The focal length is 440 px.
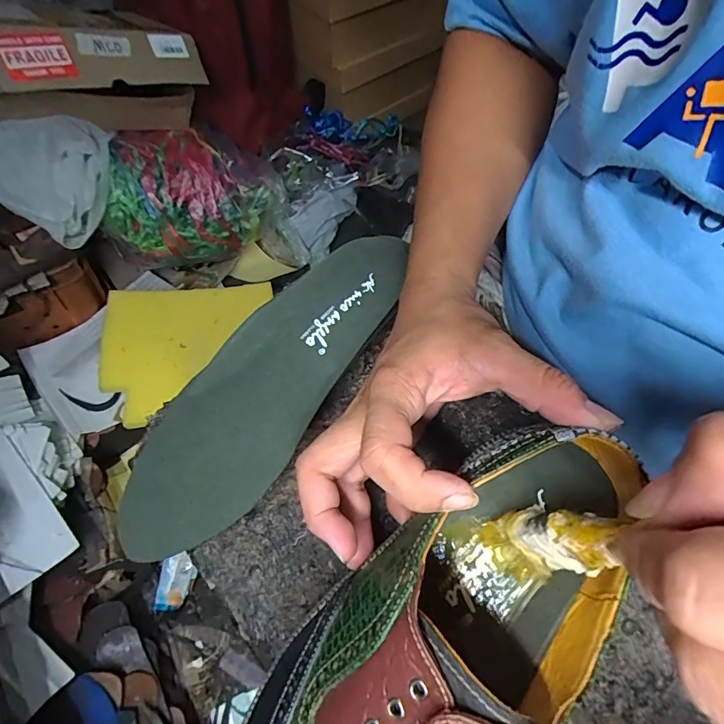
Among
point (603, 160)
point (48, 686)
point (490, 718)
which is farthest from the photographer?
point (48, 686)

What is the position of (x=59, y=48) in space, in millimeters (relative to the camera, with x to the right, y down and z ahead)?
(-357, -370, 524)

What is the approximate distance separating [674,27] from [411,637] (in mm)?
241

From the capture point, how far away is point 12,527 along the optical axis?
0.565 metres

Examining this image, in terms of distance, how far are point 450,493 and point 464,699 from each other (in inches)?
2.67

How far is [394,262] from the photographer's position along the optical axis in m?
0.335

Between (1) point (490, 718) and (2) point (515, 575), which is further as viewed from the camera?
(2) point (515, 575)

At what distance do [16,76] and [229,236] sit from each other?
1.072ft

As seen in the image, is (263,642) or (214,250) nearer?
(263,642)

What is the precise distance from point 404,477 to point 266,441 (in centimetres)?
13.8

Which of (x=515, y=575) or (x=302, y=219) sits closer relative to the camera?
(x=515, y=575)

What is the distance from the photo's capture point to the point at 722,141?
162 mm

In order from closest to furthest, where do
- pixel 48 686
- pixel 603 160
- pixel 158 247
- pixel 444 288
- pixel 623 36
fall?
pixel 623 36 → pixel 603 160 → pixel 444 288 → pixel 48 686 → pixel 158 247

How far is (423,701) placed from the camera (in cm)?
15.6

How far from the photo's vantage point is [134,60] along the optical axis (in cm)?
56.3

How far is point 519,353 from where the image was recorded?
20.5 cm

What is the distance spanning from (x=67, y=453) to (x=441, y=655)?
0.672 metres

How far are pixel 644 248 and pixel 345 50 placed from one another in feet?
2.438

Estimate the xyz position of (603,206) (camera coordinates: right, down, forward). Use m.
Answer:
(0.126, -0.081, 0.232)

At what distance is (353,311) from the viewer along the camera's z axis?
323 mm

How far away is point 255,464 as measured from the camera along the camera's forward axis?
288 millimetres

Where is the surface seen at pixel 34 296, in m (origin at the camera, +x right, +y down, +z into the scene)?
(-0.520, -0.104, 0.706)

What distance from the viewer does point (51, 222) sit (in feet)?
2.045
